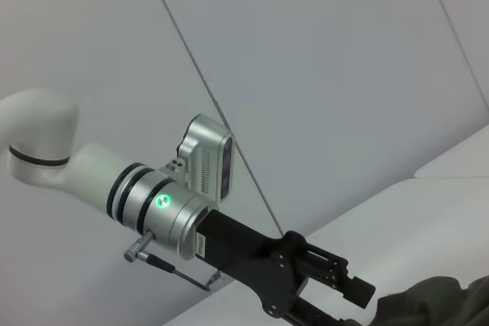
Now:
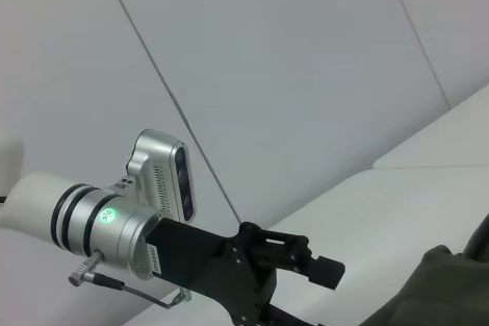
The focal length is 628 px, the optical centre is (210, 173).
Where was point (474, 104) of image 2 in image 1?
out of view
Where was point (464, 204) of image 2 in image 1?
out of view
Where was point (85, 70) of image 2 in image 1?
[131, 75]
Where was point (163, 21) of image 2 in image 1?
[207, 28]
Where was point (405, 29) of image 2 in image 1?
[448, 39]
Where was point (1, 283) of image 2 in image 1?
[45, 280]
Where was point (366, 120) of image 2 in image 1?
[407, 129]
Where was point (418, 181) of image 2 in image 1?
[461, 190]
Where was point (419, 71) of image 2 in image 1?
[462, 80]
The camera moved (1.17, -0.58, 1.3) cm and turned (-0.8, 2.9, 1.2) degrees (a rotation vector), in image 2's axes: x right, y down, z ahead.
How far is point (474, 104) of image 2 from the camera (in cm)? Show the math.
In image 1: out of view, so can't triangulate
Depth by eye ~ 93.3 cm
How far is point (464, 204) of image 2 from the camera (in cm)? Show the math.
In image 1: out of view, so can't triangulate
Depth by eye ~ 61.9 cm
